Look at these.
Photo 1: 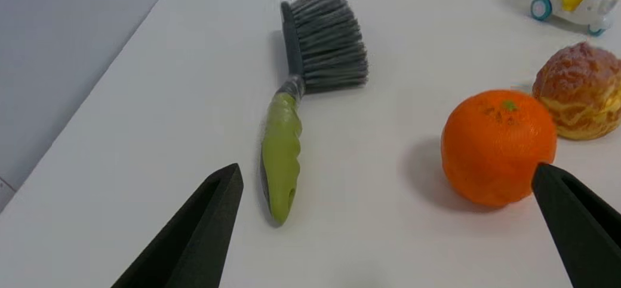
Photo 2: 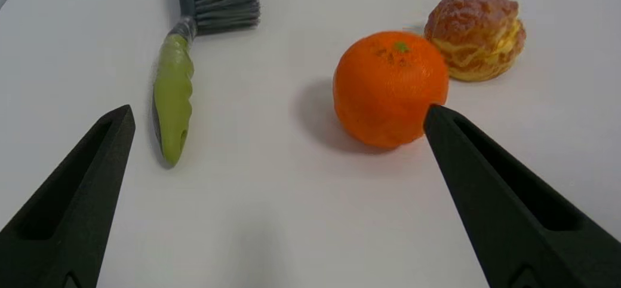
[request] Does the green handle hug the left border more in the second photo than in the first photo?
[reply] yes
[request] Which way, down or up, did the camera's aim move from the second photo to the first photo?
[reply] up
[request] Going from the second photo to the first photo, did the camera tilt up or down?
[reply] up
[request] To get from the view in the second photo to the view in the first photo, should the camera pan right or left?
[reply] left
